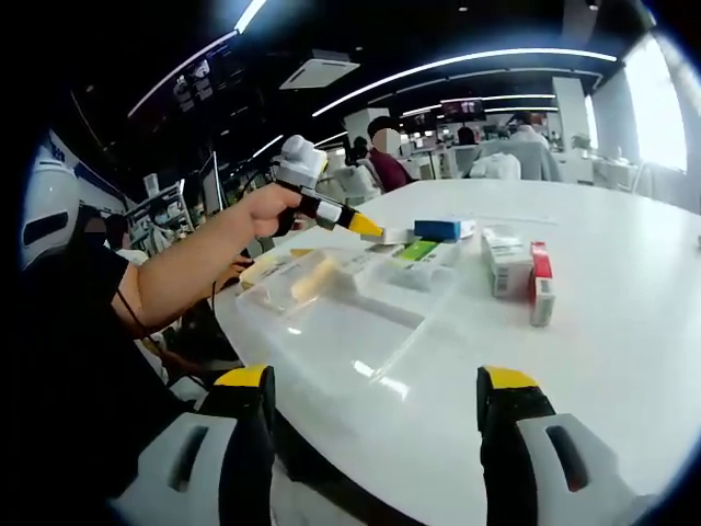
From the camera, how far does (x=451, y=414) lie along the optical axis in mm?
158

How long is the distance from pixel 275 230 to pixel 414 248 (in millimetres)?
229

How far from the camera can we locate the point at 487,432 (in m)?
0.07

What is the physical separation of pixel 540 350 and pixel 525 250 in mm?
135

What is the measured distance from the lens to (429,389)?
187 mm

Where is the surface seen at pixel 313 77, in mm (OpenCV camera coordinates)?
(-935, -2887, 2558)

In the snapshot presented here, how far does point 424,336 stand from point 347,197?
2702 millimetres

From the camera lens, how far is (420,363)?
218 millimetres

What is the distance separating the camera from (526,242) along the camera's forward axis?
0.38 metres

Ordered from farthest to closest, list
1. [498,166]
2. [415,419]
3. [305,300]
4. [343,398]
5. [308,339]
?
[498,166] → [305,300] → [308,339] → [343,398] → [415,419]

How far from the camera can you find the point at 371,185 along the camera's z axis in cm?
258.1

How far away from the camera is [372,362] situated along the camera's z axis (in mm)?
233

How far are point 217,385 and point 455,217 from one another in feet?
1.98

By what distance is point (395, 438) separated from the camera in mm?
150

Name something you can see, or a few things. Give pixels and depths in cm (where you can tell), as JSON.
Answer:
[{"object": "boxes", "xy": [438, 229], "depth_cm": 38.9}, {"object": "clear plastic tray", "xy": [330, 317]}]

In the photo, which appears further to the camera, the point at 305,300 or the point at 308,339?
the point at 305,300

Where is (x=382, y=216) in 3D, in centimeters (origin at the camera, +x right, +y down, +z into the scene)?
(2.4, -16.2, 73.1)

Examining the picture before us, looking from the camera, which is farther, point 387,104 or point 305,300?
point 387,104
